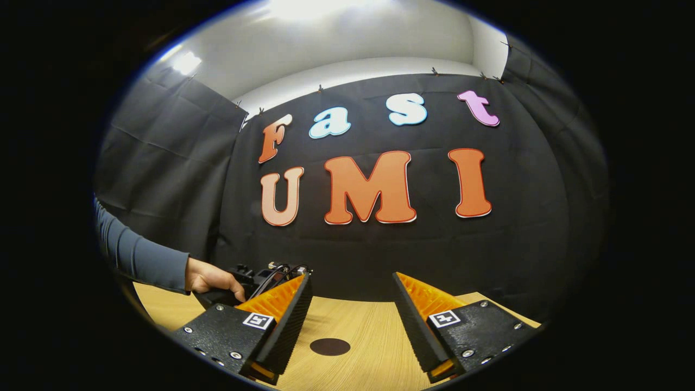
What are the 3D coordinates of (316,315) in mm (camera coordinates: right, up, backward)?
(-102, -412, -431)

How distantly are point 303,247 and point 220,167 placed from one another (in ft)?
2.383

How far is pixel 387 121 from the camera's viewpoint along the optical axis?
639 mm

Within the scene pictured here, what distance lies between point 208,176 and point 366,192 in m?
0.857

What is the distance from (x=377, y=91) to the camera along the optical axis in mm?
708

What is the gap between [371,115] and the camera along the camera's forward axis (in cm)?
67.4

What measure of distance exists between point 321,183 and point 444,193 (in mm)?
462

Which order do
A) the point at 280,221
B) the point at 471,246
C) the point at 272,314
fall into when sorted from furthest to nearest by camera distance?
the point at 280,221, the point at 471,246, the point at 272,314

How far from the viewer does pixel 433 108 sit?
1.918 feet

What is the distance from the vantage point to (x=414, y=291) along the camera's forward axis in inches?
4.33

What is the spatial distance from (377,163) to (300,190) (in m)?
0.339

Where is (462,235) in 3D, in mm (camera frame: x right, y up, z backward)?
(377, -132, -477)

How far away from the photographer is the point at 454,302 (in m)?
0.079

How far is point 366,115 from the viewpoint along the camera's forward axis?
0.683 meters

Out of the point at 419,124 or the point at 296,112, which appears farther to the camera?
the point at 296,112

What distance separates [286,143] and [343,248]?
0.647 metres

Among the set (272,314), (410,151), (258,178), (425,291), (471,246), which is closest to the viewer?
(272,314)

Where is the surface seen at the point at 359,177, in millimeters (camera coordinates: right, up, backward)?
(37, 94, -622)

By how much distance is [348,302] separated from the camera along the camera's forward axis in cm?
55.6

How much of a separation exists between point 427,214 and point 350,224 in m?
0.267

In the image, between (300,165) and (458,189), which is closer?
(458,189)

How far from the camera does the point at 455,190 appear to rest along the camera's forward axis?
0.505 m

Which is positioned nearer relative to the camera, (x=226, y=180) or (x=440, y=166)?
(x=440, y=166)
